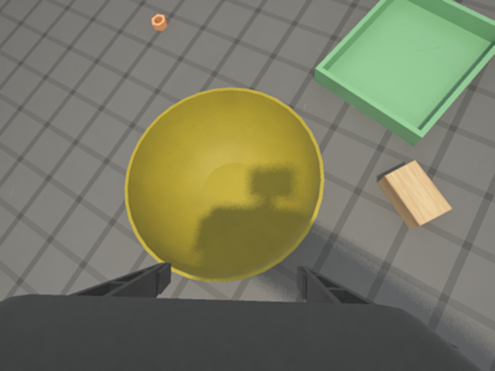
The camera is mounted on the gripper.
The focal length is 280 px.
The lateral correction needed for the bowl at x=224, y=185 is to the left.
Along the gripper's own axes, the tray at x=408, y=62 is offset from the fingertips by twenty centimetres right, twenty centimetres up and nineteen centimetres forward.
The lateral offset of the nut from the gripper fingertips is thirteen centimetres left.
The horizontal and vertical correction to target point x=292, y=154 is five centimetres right and eight centimetres up.
